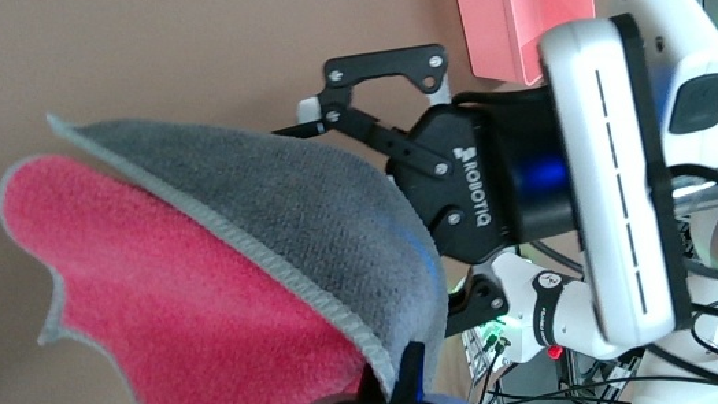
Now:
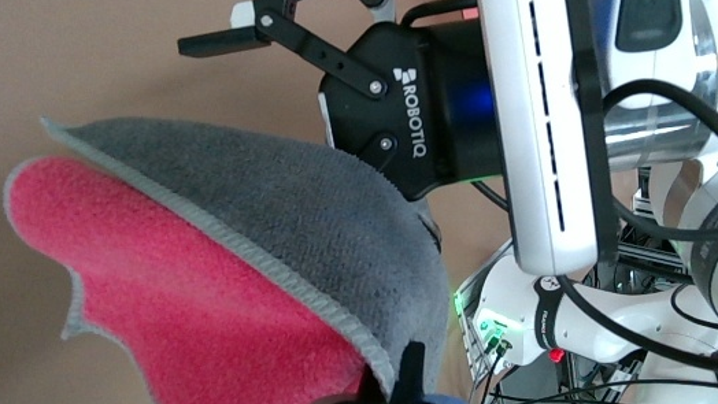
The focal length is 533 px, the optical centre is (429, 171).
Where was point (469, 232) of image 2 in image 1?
hidden
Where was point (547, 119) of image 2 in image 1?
moved
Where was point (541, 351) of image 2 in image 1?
[540, 348]
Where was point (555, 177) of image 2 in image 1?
moved
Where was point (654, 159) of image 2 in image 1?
moved
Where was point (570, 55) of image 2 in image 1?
moved
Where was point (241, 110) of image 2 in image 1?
[236, 107]
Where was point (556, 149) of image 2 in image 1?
moved
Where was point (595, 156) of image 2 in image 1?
moved
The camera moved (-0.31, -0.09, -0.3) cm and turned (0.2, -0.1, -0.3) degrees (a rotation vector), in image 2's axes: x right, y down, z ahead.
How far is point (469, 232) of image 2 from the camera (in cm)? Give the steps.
Same point in image 1: hidden, so can't triangulate
Estimated depth ~ 90.4 cm
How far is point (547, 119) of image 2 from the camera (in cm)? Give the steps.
Same point in image 1: it moved, so can't triangulate
Estimated depth ~ 19.8 cm
